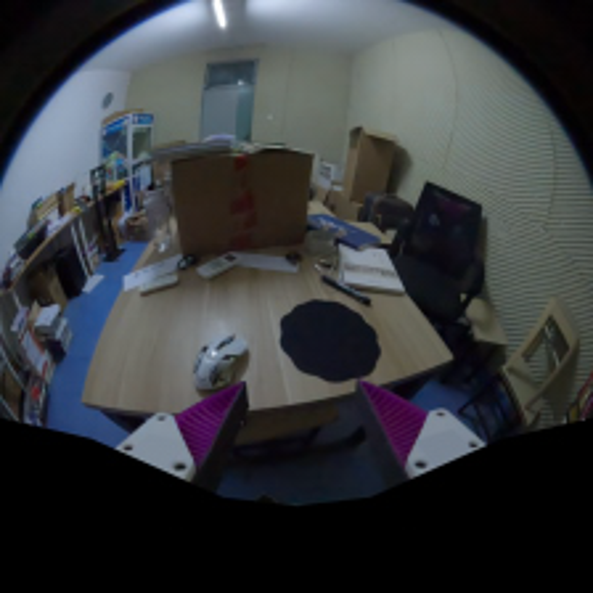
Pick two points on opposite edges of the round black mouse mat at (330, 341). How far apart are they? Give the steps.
Real size: about 19.6 cm
Opposite edges: (281, 341), (377, 341)
Size in the image = 377 - 281 = 96 px
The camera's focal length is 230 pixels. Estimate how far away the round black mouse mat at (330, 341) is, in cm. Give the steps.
Depth = focal length * real size / size in the image = 230 * 19.6 / 96 = 47.0 cm
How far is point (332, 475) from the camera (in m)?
0.769
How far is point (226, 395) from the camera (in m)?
0.128
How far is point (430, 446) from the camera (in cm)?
6.7
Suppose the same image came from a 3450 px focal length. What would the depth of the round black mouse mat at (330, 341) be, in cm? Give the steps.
Depth = focal length * real size / size in the image = 3450 * 19.6 / 96 = 704.4 cm
